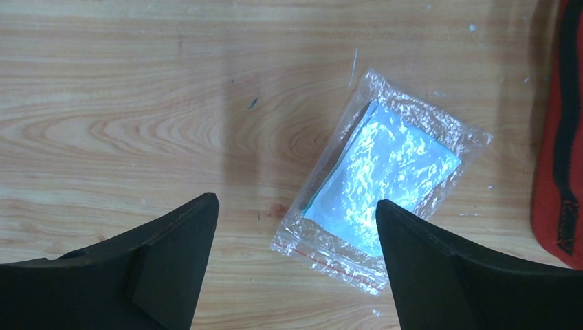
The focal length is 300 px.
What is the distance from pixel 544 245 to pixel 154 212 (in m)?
0.271

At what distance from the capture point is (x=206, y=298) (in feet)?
0.744

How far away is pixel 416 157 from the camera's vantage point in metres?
0.188

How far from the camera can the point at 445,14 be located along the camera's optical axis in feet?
0.550

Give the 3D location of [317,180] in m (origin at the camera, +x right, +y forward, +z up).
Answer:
(0.014, 0.197, -0.008)

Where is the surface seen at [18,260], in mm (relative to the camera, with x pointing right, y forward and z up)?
(-206, 218, -68)

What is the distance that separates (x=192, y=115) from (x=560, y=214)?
0.760 ft

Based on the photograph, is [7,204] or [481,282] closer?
[481,282]

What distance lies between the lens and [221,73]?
17.8cm

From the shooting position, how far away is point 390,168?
191mm

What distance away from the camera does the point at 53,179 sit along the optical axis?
198 mm

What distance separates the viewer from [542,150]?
188mm

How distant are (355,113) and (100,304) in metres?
0.158

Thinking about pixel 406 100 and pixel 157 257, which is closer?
pixel 157 257

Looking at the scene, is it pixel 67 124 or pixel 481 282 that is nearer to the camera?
pixel 481 282

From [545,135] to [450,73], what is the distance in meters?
0.073

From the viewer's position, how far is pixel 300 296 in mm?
226
